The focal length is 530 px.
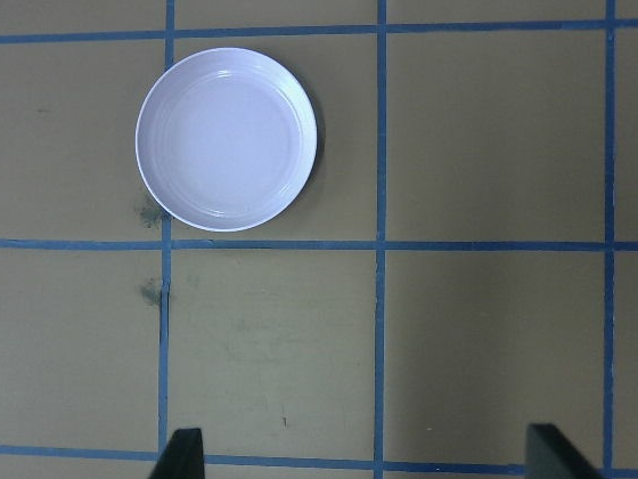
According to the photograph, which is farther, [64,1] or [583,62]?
[64,1]

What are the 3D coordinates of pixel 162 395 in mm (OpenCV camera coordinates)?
(-174, 173, 586)

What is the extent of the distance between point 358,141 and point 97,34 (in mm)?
325

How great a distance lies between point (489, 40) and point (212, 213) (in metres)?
0.35

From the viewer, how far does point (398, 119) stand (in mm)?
574

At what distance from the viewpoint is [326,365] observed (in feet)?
1.88

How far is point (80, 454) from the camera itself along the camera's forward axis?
592mm

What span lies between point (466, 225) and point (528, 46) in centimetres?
20.3

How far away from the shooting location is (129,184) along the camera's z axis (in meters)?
0.60

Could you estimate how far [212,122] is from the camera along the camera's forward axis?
1.926 ft

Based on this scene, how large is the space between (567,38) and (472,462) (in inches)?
18.23

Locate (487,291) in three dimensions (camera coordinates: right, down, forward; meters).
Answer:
(0.179, 0.055, 0.559)

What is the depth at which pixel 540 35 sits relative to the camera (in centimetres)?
56.3

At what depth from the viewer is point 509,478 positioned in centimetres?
55.1

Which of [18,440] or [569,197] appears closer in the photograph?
[569,197]

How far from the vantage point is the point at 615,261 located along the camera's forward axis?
549mm

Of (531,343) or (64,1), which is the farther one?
(64,1)

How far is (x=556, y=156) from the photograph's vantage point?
558 millimetres

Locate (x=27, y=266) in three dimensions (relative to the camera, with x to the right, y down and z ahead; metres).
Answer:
(-0.334, 0.031, 0.605)

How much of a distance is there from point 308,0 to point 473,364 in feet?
1.43

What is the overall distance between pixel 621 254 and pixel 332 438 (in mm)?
363
